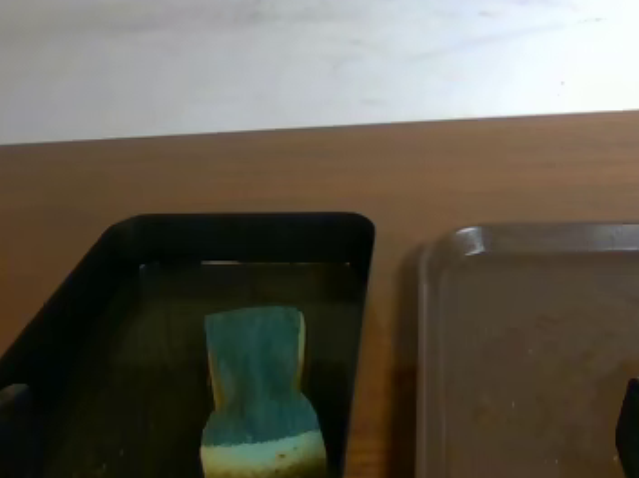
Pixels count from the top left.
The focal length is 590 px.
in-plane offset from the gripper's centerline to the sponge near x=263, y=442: Left by 3 cm, then down by 13 cm.
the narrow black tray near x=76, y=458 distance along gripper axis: 13 cm.
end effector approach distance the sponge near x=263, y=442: 11 cm.
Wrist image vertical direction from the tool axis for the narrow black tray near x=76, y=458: Down.
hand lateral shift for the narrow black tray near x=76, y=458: Left by 13 cm.
